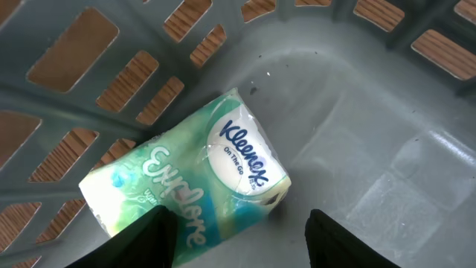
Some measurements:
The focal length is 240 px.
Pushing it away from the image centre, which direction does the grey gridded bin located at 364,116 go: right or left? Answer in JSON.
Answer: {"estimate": "right"}
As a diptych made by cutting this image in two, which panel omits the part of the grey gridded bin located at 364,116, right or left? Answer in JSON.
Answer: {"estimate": "left"}
